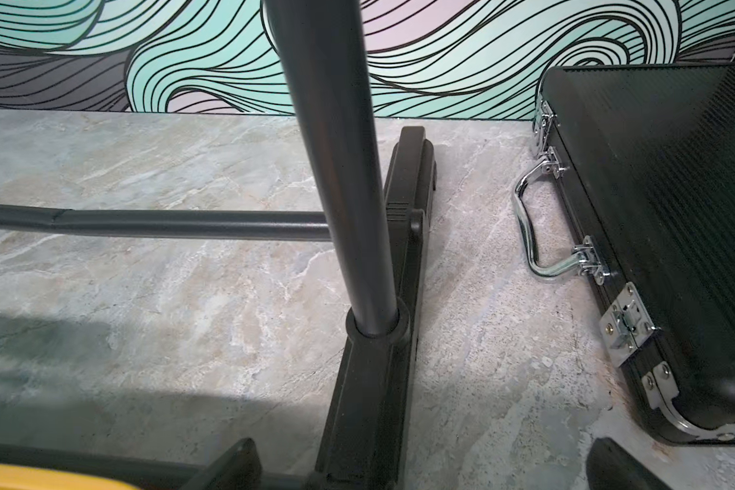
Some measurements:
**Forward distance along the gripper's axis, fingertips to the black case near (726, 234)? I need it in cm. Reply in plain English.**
It's 11.1cm.

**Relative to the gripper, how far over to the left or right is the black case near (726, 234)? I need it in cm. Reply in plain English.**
17.0cm right to line up with the black case near (726, 234).

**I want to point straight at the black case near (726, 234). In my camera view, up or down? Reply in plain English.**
Needs to go up.

